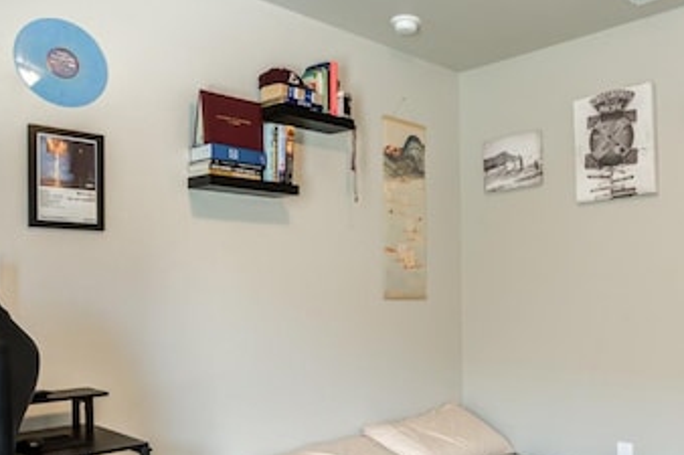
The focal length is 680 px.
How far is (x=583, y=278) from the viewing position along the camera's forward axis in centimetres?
317

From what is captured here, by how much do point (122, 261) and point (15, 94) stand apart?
2.07 feet

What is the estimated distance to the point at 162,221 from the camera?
8.80 ft

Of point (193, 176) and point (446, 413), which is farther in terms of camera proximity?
point (446, 413)

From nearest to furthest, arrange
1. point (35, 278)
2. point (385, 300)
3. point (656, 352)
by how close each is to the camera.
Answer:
point (35, 278)
point (656, 352)
point (385, 300)

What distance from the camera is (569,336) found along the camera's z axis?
3205 millimetres

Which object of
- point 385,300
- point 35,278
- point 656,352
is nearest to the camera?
point 35,278

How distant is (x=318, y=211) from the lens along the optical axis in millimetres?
3145

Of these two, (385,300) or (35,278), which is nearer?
(35,278)

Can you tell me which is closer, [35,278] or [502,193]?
[35,278]

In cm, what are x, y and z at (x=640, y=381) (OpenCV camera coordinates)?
(135, 69, 290)

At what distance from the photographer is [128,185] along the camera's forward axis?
261 centimetres

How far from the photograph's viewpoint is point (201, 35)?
112 inches

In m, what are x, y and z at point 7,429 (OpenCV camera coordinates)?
(-0.64, 0.40, 1.41)

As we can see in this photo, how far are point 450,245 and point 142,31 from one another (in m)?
1.85

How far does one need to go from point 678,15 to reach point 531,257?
1.30 metres

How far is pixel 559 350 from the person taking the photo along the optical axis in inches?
128

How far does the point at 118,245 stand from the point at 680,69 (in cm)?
238

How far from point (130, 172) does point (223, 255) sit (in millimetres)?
468

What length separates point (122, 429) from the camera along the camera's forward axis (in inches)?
98.8

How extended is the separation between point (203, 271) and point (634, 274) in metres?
1.87

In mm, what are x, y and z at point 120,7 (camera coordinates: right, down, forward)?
(-777, -782, 2663)

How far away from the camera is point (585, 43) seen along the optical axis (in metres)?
3.22
